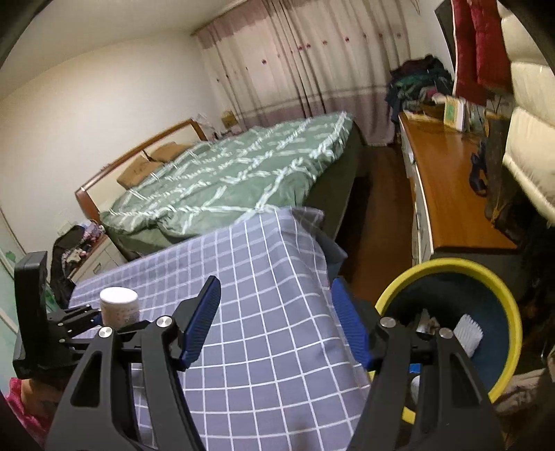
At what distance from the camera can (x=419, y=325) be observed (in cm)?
25.8

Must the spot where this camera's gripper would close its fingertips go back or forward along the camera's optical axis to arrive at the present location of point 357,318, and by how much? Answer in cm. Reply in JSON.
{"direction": "back", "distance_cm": 5.2}

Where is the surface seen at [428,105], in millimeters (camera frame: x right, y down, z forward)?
(1122, -898, 1072)

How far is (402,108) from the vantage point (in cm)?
142.4

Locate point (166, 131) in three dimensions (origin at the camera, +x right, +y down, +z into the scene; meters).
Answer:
(-1.423, -1.251, 2.313)

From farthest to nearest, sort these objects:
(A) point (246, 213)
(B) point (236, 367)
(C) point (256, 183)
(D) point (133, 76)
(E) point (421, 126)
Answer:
(D) point (133, 76), (E) point (421, 126), (C) point (256, 183), (A) point (246, 213), (B) point (236, 367)

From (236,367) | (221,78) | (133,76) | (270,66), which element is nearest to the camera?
(236,367)

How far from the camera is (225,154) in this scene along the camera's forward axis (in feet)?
5.593

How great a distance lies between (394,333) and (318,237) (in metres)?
0.315

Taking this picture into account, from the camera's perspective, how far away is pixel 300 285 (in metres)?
0.231

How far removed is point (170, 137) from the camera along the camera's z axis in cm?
236.9

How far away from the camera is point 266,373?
0.169 meters

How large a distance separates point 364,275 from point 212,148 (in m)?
2.011

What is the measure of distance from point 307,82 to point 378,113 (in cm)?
97.9

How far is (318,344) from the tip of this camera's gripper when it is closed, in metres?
0.096

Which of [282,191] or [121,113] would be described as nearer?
[282,191]

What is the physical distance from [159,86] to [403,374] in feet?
10.705

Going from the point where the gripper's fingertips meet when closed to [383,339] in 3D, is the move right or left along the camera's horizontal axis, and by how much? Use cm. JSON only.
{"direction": "right", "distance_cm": 3.9}

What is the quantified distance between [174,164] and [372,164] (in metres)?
2.097

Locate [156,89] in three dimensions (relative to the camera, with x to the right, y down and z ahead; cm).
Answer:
(-158.5, -184.0, 208.0)

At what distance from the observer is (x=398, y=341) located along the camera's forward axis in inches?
2.33

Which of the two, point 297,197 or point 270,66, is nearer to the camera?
point 297,197

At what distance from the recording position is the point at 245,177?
106.6 cm

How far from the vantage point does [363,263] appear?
1175 millimetres

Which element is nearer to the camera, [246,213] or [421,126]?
[246,213]

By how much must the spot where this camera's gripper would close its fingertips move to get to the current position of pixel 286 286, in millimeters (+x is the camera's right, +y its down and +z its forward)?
(11, 31, 107)

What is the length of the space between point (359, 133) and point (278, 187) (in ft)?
4.572
